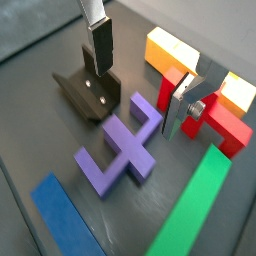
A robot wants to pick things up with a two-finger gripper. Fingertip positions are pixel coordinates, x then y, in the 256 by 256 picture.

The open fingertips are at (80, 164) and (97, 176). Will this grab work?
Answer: No

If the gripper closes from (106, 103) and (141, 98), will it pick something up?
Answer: No

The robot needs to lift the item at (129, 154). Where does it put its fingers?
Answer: [[110, 157], [151, 151]]

